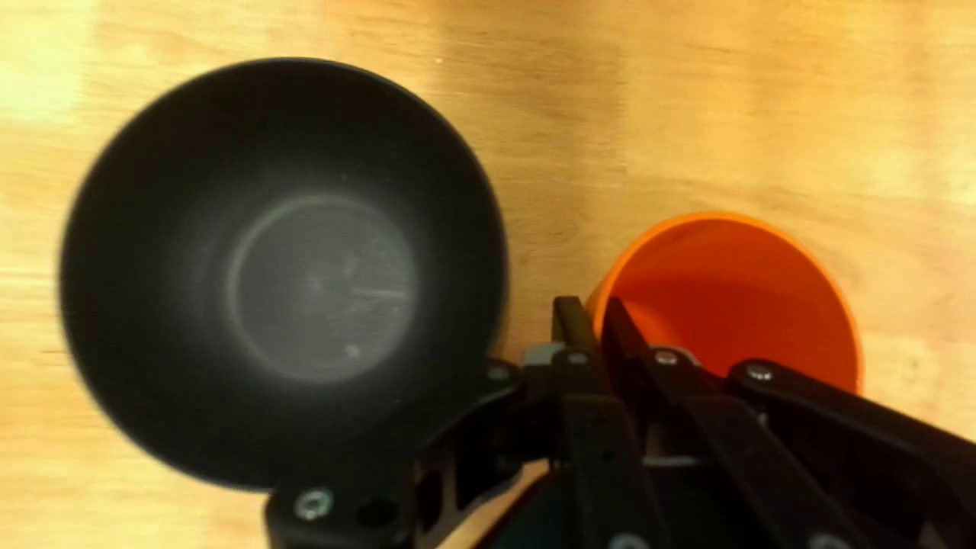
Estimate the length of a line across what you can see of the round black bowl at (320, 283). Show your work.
Real size ≈ 17.2 cm
Opposite edges: (79, 368), (469, 148)
Size in the image = sqrt((469 - 79)^2 + (368 - 148)^2) = 448 px
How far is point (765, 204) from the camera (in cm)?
30.5
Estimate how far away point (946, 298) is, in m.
0.30
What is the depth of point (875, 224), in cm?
30.6
